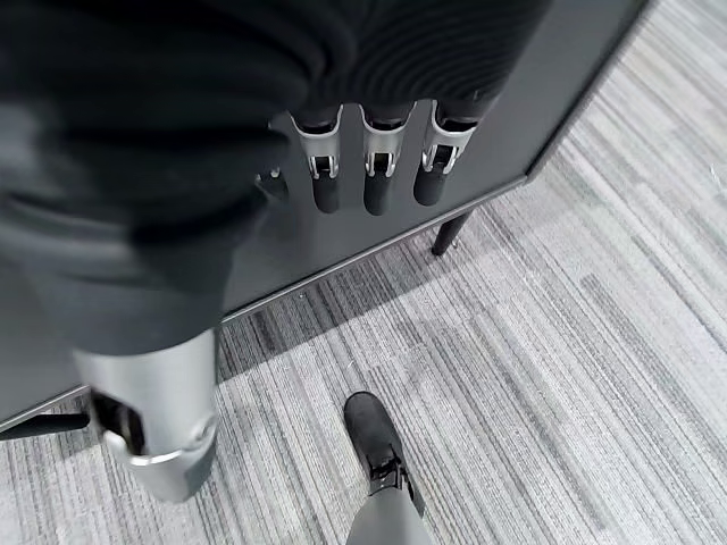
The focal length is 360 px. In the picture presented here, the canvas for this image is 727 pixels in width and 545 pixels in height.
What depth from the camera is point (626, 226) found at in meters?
0.642

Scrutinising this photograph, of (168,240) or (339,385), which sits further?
(339,385)

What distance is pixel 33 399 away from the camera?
32.9 centimetres

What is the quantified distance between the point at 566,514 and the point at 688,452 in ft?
0.680

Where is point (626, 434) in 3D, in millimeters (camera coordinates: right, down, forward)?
(411, 211, 526)

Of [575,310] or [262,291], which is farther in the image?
[575,310]

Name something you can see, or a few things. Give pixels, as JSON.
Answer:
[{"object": "dark cabinet", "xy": [590, 67]}]

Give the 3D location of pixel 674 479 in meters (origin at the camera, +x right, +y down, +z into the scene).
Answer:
(0.467, 0.270, 0.505)

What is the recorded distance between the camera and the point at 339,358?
23.18 inches

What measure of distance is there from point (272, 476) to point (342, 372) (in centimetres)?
18.4

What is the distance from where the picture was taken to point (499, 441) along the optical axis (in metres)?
0.534

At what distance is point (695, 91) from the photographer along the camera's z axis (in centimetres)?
74.5

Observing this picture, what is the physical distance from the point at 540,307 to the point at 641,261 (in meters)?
0.201

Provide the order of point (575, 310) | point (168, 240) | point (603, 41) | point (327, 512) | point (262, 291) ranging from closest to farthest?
point (168, 240)
point (603, 41)
point (262, 291)
point (327, 512)
point (575, 310)

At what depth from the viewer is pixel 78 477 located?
0.545 m

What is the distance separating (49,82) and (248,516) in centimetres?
61.0

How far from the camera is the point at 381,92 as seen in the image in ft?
0.245

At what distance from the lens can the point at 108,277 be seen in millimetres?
50
